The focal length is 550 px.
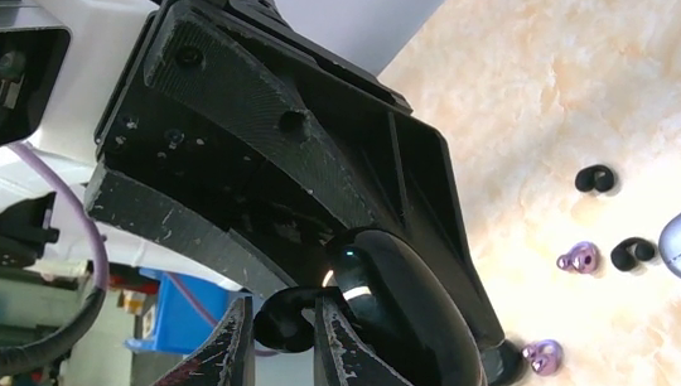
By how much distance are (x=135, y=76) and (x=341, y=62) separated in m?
0.07

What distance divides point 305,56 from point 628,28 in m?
0.37

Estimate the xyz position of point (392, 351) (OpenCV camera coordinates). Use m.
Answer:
(0.011, 0.035, 0.119)

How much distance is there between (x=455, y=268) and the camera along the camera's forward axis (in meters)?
0.16

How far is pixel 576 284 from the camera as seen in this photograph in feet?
1.37

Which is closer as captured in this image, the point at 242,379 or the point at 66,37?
the point at 242,379

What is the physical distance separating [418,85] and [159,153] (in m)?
0.52

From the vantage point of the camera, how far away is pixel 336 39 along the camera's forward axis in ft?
2.48

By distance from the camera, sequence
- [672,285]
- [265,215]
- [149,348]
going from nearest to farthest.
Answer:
[265,215], [672,285], [149,348]

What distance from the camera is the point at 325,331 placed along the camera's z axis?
111mm

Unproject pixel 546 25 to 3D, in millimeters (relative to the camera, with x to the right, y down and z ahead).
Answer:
(184, -149, 512)

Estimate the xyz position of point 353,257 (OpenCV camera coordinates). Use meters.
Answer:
(0.003, 0.016, 0.130)

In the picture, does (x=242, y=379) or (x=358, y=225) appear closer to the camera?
(x=242, y=379)

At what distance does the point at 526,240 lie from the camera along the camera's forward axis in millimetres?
466

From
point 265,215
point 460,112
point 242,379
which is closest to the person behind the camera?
point 242,379

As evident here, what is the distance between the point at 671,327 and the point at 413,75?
40.2 centimetres

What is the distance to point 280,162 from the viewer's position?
6.04 inches

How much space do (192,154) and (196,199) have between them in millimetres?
15

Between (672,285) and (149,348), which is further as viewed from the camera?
(149,348)

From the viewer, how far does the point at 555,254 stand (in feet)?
1.45

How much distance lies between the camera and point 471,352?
0.12 m

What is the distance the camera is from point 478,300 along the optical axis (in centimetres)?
15.5

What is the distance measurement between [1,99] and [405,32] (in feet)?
2.19
